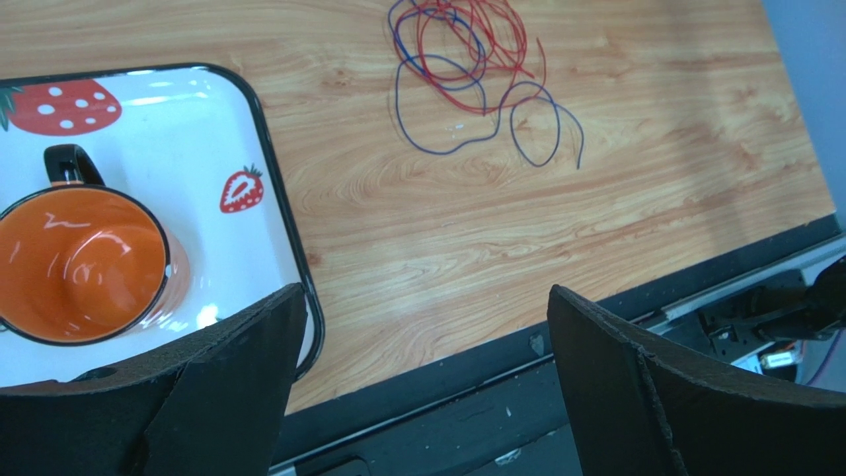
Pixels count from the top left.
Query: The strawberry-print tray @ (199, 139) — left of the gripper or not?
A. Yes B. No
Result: A. Yes
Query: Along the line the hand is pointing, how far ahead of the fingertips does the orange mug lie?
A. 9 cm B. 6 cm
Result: A. 9 cm
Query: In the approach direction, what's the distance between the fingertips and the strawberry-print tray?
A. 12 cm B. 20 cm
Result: B. 20 cm
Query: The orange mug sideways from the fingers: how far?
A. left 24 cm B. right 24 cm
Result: A. left 24 cm
